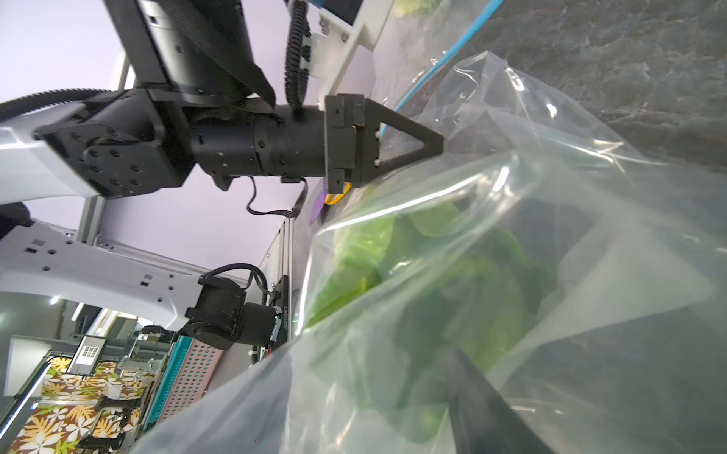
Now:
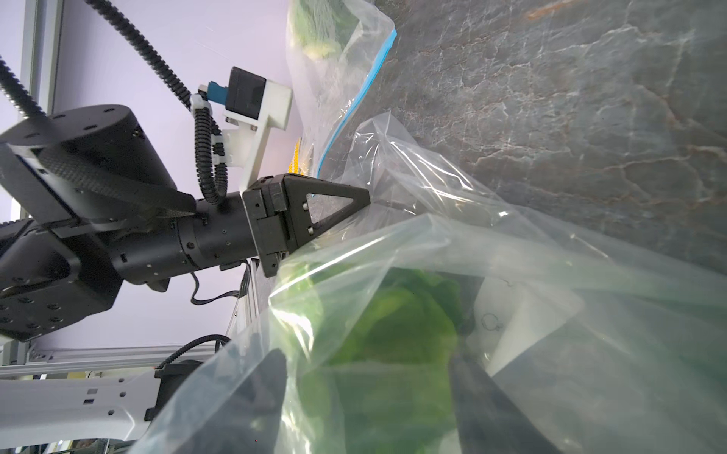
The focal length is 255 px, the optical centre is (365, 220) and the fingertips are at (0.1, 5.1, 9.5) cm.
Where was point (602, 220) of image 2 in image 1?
out of view
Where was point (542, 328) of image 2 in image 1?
[642, 304]
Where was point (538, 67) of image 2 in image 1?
[710, 22]
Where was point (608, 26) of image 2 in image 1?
out of view
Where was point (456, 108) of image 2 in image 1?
[574, 68]
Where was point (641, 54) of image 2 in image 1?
out of view
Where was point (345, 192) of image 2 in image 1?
[418, 132]
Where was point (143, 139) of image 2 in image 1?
[241, 16]
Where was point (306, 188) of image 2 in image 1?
[382, 116]
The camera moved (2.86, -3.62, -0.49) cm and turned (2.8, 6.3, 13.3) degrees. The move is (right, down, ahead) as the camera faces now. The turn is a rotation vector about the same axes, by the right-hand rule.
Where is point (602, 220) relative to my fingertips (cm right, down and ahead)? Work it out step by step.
Same point in image 1: out of view, so can't triangulate
Estimated depth ≈ 11.8 cm
Right of the camera = (x - centre x) * depth / focal length = (602 - 365) * 11.8 / 255 = 11.0 cm
Down from the camera = (y - centre y) * depth / focal length = (220 - 220) * 11.8 / 255 = 0.0 cm
Offset = (right, down, depth) - fingertips = (11.0, 0.0, 11.8) - (0.1, 5.1, 9.5) = (10.9, -5.1, 2.3) cm
Would the fingertips close on that exact spot? no
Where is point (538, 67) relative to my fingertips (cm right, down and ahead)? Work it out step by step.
Same point in image 1: (710, 22)
Lens distortion: small
Corrected for the turn = (710, 22) rotated by (-2.8, -6.3, -13.3) degrees = (587, 3)
Disparity in y = 3 - 67 = -64 px
Pixels from centre = 3 - 220 = -217 px
Depth = (focal length * move down - pixels from centre * move ahead) / disparity = (255 * (-3.62) - (-217) * (-0.49)) / (-64) = (-923.1 - 106.33) / (-64) = -1029.43 / (-64) = 16.1 cm
Right of the camera ≈ 11.0 cm
Down from the camera ≈ -9.0 cm
Offset = (right, down, depth) - fingertips = (11.0, -9.0, 16.1) - (0.1, 5.1, 9.5) = (10.9, -14.1, 6.6) cm
Would the fingertips close on that exact spot? no
